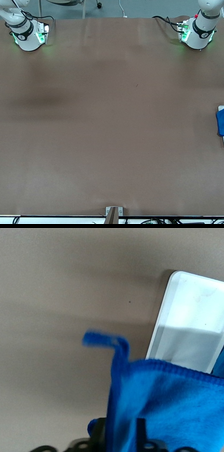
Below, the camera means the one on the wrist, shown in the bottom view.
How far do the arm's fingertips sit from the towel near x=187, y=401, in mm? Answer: 59
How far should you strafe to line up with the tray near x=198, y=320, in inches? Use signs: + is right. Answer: 3.7
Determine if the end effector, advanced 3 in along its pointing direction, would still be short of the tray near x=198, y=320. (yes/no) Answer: Yes
